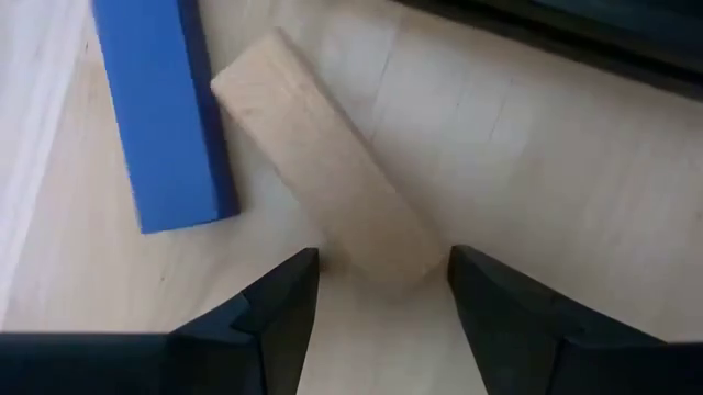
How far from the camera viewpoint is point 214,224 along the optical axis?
4.49 inches

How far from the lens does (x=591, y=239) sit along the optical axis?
10.4 centimetres

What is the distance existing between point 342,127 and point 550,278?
0.076 meters

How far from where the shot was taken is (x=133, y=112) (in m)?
0.099

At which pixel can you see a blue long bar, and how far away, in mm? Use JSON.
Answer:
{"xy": [166, 110], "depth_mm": 99}

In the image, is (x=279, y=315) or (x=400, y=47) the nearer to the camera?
(x=279, y=315)

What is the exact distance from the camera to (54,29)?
0.114 m

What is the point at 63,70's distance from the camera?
115 mm

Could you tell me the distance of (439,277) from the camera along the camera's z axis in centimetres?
10.9

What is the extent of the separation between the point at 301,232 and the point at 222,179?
2.8 cm

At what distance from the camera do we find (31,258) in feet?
0.396

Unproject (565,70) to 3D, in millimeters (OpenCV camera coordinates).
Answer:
(61, -37, 101)

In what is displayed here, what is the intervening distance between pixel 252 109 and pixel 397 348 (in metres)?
0.084

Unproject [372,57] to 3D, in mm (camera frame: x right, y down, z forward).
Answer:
(6, -42, 106)

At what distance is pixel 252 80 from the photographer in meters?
0.098

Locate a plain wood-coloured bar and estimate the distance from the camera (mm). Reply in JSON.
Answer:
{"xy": [320, 165], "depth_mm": 99}

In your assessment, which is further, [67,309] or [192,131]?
[67,309]

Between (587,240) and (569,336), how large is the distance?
5.8cm
